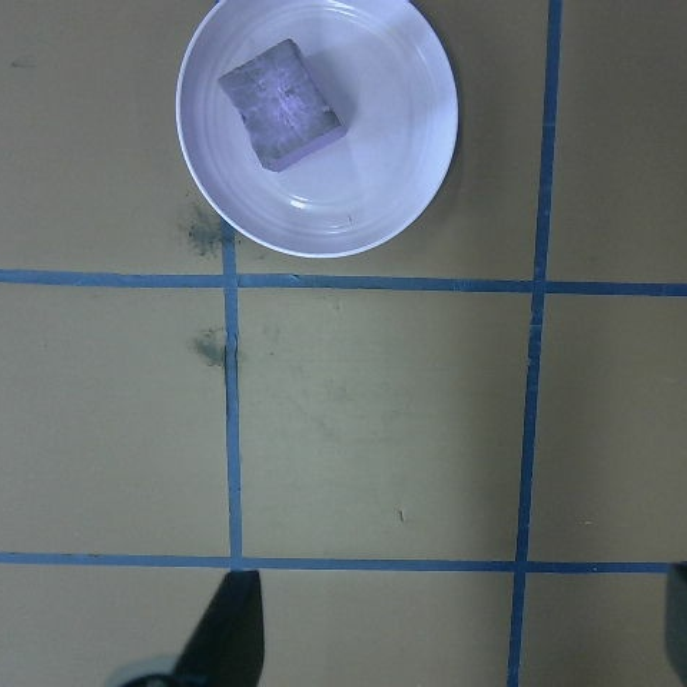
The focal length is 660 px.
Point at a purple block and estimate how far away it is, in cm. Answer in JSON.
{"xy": [291, 122], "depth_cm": 43.4}
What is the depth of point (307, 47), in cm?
48.1
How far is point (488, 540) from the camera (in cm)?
55.9
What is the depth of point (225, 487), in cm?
54.7
